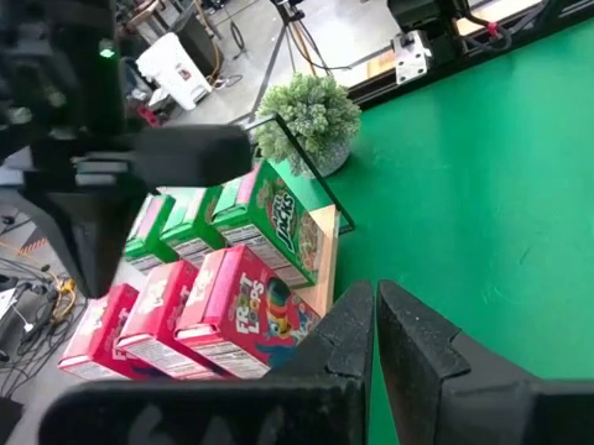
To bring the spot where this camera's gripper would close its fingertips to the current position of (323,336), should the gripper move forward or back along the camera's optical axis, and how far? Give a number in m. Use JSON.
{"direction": "back", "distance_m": 0.036}

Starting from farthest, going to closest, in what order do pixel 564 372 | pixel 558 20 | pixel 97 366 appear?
pixel 558 20, pixel 97 366, pixel 564 372

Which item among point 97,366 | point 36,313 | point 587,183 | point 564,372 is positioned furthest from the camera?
point 36,313

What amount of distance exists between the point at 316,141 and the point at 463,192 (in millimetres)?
196

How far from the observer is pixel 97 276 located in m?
0.239

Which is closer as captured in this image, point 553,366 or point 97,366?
point 553,366

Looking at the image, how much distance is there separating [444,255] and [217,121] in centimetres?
316.6

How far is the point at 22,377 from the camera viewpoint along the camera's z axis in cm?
240.1

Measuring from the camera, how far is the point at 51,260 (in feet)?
10.856

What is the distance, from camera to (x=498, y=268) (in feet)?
1.168

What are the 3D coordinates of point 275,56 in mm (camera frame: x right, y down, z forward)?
(-185, -1483, 3614)

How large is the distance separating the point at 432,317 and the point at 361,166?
1.662ft

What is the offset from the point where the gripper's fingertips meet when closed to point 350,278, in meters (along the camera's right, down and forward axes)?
(0.040, 0.043, 0.340)

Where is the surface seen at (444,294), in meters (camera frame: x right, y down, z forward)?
(0.141, 0.069, 0.370)

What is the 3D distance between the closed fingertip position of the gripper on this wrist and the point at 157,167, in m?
0.124

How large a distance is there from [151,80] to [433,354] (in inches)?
171.46

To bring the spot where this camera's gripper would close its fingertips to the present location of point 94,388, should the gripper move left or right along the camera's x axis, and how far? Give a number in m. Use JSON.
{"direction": "left", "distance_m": 0.039}

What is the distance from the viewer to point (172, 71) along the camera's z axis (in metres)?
3.702

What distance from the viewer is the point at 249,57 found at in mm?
4001

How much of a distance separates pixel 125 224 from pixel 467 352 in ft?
0.717

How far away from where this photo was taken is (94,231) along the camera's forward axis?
0.224 metres

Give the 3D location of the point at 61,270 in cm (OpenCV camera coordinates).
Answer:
(-173.3, 35.4, 313.2)

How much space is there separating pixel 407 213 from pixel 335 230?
89 millimetres

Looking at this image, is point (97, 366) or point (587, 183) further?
point (587, 183)

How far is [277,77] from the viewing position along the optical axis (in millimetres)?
3278

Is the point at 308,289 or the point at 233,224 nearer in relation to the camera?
the point at 233,224

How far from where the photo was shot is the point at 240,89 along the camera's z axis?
3.549 m
